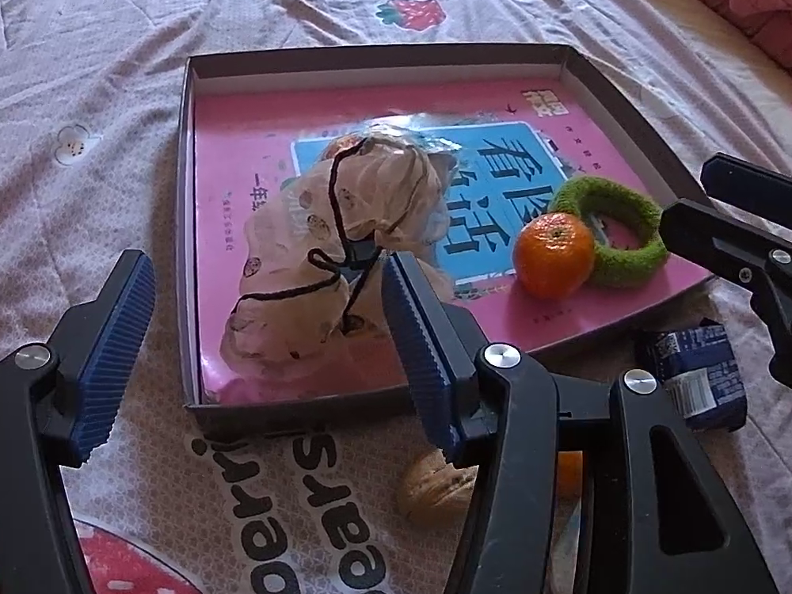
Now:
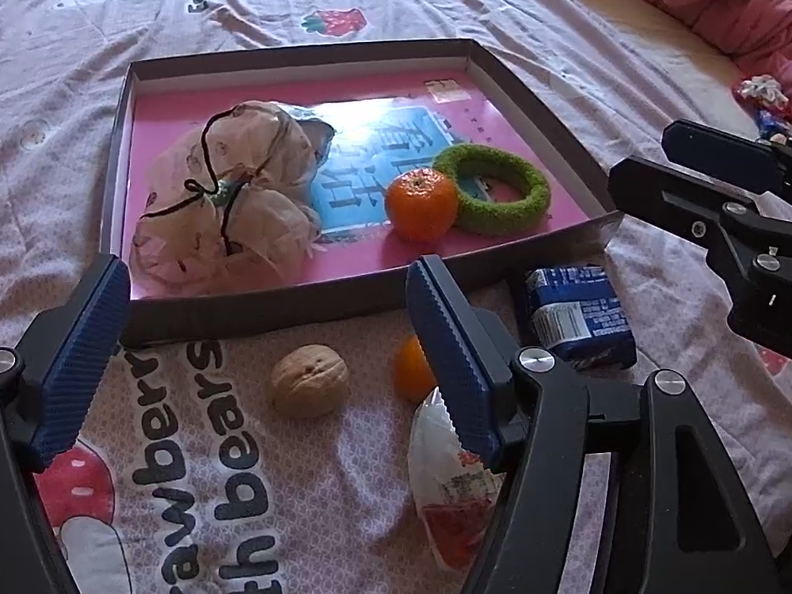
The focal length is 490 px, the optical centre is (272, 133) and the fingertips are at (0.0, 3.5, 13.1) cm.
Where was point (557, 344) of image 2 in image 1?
[687, 417]
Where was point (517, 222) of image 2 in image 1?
[646, 274]
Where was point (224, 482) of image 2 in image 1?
out of view
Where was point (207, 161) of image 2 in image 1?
[338, 224]
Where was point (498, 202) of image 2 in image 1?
[626, 249]
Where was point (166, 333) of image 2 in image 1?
[266, 426]
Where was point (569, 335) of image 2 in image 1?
[698, 406]
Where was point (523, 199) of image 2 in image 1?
[647, 245]
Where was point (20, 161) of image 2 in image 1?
[56, 180]
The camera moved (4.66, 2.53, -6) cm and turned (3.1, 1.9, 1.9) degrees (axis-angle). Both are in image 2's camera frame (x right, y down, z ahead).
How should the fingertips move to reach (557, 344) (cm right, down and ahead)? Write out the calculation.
Match in image 1: (687, 417)
Lens distortion: too large to triangulate
Depth by eye ≈ 18.4 cm
Right of the camera ≈ 13.2 cm
Down from the camera ≈ 9.7 cm
Offset = (right, down, depth) - fingertips = (13.2, 9.7, 18.4) - (0.0, 3.5, 13.1) = (13.2, 6.2, 5.3) cm
Is that point where the fingertips would close? no
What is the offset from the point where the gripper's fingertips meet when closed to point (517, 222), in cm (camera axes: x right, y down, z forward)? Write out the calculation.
Match in image 1: (646, 274)
Lens distortion: too large to triangulate
Depth by eye ≈ 25.1 cm
Right of the camera ≈ 13.9 cm
Down from the camera ≈ 5.0 cm
Offset = (right, down, depth) - fingertips = (13.9, 5.0, 25.1) - (0.0, 3.5, 13.1) = (13.9, 1.5, 12.0) cm
Is that point where the fingertips would close? no
